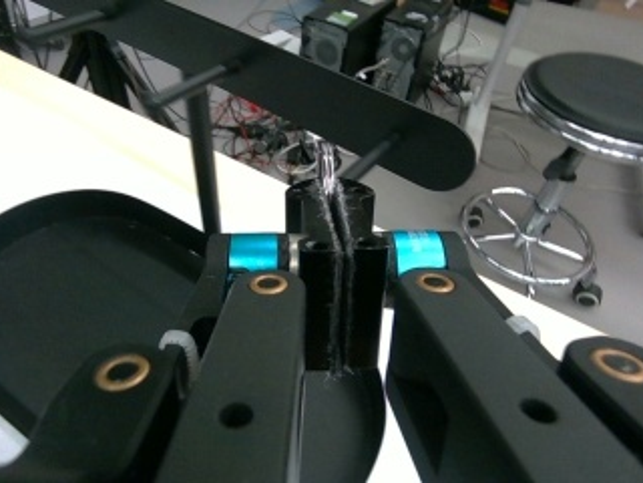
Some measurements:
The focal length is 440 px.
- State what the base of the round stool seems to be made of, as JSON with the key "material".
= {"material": "metal"}
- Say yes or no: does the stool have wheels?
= Yes, it does.
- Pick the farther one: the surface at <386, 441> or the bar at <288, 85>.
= surface at <386, 441>
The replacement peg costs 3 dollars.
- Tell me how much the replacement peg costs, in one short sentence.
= The replacement peg costs 3 dollars.
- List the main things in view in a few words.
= Gripper, black rack with pegs, black tray, stool, computer towers, cables
